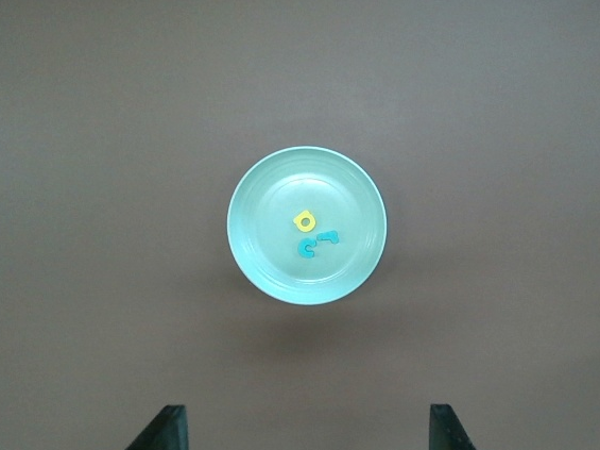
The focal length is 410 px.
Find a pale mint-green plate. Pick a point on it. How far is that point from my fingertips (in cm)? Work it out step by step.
Where the fingertips would meet: pixel (309, 413), depth ~ 16.4 cm
Pale mint-green plate: pixel (314, 179), depth ~ 51.8 cm
Forward = object depth - fingertip depth = 51.8 - 16.4 = 35.4 cm
Right of the fingertips ~ -1.6 cm
Down from the fingertips ~ -16.1 cm
Distance = sqrt(forward**2 + right**2 + down**2) = sqrt(35.4**2 + (-1.6)**2 + (-16.1)**2) = 38.9 cm
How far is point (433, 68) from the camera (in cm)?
50.4
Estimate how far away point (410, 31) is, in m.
0.496
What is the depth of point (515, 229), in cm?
54.0
